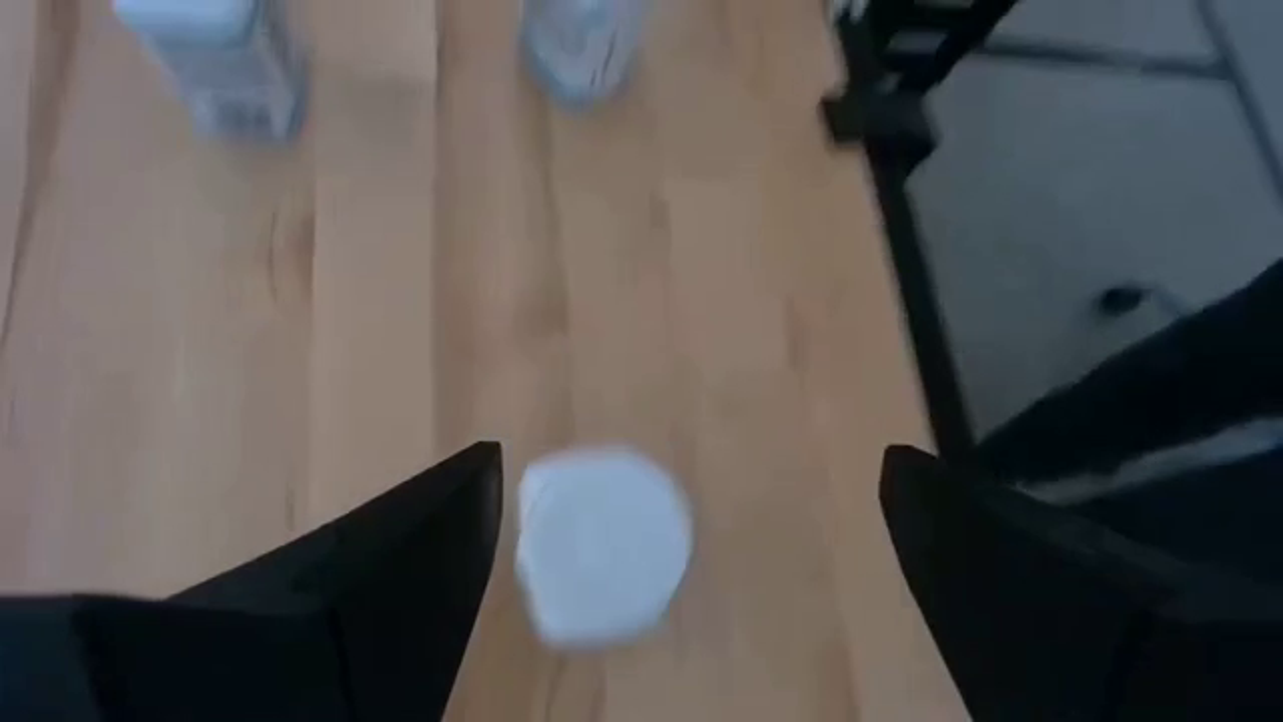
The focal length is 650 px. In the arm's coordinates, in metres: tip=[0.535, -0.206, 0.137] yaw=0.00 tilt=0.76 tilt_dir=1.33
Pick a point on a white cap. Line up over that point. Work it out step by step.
White cap: pixel (604, 544)
Going straight down, the gripper lands at: (642, 526)
Offset right in the picture: about -0.009 m
Offset up in the picture: about -0.005 m
Picture right, in the arm's axes = (cos(yaw), sin(yaw)) = (cos(0.00), sin(0.00)) = (1.000, 0.000)
Picture up, in the arm's axes = (-sin(yaw), cos(yaw)) = (0.000, 1.000)
Move = offset right * picture right + offset up * picture up = -0.009 * (1.000, 0.000) + (-0.005) * (0.000, 1.000) = (-0.009, -0.005) m
New position = tip + move = (0.535, -0.206) + (-0.009, -0.005) = (0.526, -0.211) m
Distance to move = sqrt((-0.009)^2 + (-0.005)^2) = 0.010 m
Lined up before moving (within 0.02 m)? 0.010 < 0.02, so yes
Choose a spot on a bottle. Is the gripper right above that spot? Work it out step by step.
Bottle: pixel (582, 33)
Going straight down, the gripper lands at: (642, 526)
Offset right in the picture: about -0.018 m
Offset up in the picture: about 0.187 m
Picture right, in the arm's axes = (cos(yaw), sin(yaw)) = (cos(0.00), sin(0.00)) = (1.000, 0.000)
Picture up, in the arm's axes = (-sin(yaw), cos(yaw)) = (0.000, 1.000)
Move = offset right * picture right + offset up * picture up = -0.018 * (1.000, 0.000) + 0.187 * (0.000, 1.000) = (-0.018, 0.187) m
New position = tip + move = (0.535, -0.206) + (-0.018, 0.187) = (0.517, -0.019) m
Distance to move = sqrt((-0.018)^2 + 0.187^2) = 0.188 m
Lined up (within 0.02 m)? 0.188 >= 0.02, so no
